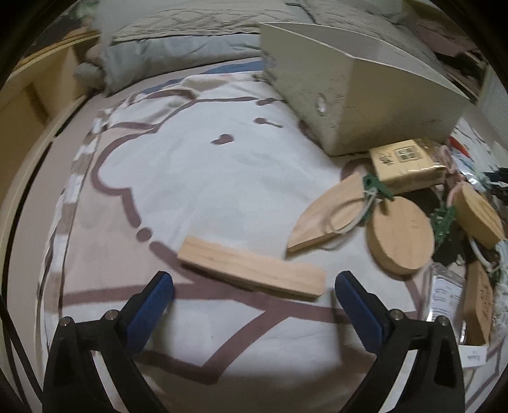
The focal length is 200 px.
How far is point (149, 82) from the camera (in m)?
0.398
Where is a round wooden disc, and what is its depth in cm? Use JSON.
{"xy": [400, 235], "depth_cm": 12.0}
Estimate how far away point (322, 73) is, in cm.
14.1
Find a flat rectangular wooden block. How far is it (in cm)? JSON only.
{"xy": [252, 269], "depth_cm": 11.7}
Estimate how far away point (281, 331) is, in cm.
10.5
